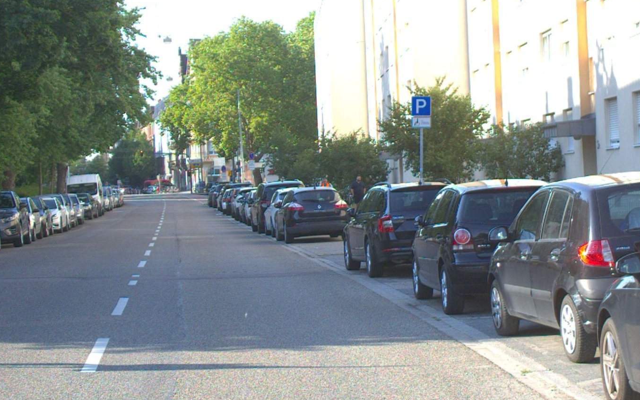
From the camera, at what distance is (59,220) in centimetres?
5659

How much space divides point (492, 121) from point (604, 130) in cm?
1474

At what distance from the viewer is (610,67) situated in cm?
4588

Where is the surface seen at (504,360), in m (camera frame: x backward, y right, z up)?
(-14.53, 1.65, -1.43)

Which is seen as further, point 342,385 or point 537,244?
point 537,244

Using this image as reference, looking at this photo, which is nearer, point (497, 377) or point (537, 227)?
point (497, 377)

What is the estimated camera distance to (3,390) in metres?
12.8

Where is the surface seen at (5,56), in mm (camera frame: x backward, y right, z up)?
(-42887, -8341, 3777)

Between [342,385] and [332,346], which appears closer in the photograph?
[342,385]

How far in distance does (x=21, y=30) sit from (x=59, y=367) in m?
29.1

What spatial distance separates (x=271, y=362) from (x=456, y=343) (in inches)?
88.2

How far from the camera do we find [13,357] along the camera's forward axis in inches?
601

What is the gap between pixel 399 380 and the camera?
13242 millimetres

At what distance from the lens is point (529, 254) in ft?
48.2

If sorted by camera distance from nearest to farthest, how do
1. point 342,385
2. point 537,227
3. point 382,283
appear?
1. point 342,385
2. point 537,227
3. point 382,283

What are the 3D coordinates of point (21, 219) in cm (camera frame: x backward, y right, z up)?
(-4544, -837, -55)

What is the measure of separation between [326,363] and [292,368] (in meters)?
0.45

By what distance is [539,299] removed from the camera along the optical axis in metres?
14.4

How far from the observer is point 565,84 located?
2109 inches

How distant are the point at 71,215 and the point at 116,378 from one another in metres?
49.2

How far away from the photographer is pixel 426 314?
19724 millimetres

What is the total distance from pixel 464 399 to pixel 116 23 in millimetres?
34550

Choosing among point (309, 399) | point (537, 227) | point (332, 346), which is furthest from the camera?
point (332, 346)
